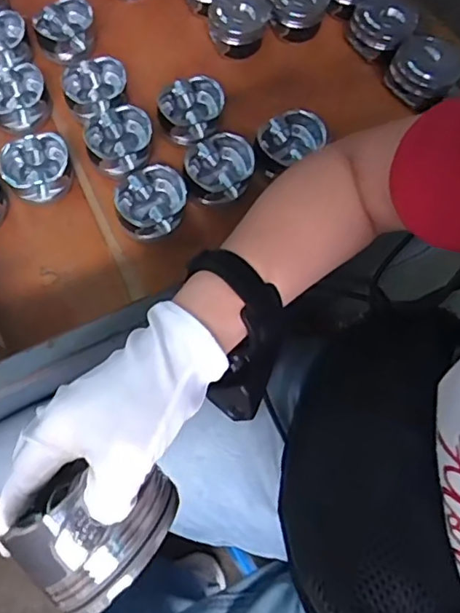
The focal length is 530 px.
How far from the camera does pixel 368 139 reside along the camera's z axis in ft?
1.233

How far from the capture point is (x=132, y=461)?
0.268m

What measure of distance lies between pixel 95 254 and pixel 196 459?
0.874ft

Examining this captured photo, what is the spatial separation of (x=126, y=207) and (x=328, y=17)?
42.3 centimetres

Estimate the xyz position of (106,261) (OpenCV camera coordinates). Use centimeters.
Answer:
(-15.2, -5.6, 62.3)

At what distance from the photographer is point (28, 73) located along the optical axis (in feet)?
2.063

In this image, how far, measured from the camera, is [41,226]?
0.619m

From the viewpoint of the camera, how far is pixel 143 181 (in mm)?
613

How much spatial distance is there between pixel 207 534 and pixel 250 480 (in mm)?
80

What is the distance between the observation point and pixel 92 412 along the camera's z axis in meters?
0.278

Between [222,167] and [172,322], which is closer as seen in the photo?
[172,322]

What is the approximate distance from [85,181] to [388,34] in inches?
17.85

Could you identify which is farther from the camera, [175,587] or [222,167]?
[175,587]

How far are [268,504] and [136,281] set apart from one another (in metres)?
0.278

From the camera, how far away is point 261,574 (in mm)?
554

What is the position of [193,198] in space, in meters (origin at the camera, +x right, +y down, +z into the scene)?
(-0.048, -0.140, 0.659)

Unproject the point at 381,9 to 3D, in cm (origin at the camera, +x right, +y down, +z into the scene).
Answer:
(20.7, -41.3, 71.7)

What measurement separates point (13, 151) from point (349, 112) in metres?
0.464

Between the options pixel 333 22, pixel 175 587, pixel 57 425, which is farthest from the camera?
pixel 175 587

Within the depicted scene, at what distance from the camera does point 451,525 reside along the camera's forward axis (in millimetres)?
302

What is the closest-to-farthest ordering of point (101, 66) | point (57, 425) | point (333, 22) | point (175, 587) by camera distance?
point (57, 425) → point (101, 66) → point (333, 22) → point (175, 587)

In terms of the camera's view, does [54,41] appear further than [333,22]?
No

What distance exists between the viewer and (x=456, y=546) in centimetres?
29.9
